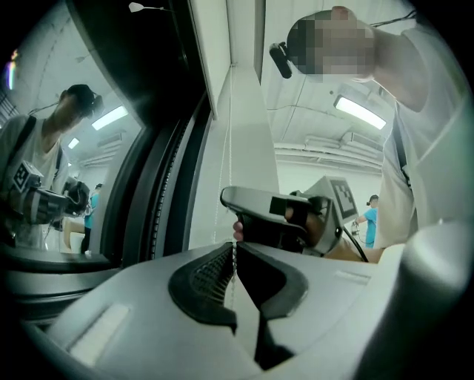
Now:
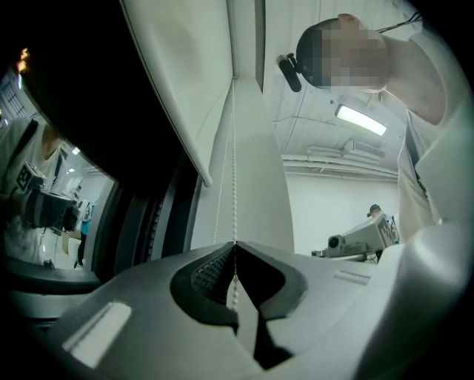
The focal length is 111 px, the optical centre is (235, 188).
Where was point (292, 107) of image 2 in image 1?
[291, 96]
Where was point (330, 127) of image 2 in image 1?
[329, 117]
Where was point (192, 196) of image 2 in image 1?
[192, 179]
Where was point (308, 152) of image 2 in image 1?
[306, 141]
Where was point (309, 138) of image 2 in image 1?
[307, 127]
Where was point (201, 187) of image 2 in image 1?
[199, 171]
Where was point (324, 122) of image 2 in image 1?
[323, 112]
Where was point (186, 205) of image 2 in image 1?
[187, 188]
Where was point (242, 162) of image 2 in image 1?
[237, 149]
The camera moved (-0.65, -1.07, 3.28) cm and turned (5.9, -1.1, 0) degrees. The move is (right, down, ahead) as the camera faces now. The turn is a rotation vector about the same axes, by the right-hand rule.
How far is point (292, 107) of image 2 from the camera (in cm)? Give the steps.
Match in image 1: (291, 96)
Lens distortion: too large to triangulate
Depth ~ 128.0 cm
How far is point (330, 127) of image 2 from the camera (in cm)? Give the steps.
Match in image 1: (329, 117)
Lens distortion: too large to triangulate
Depth ~ 140.0 cm
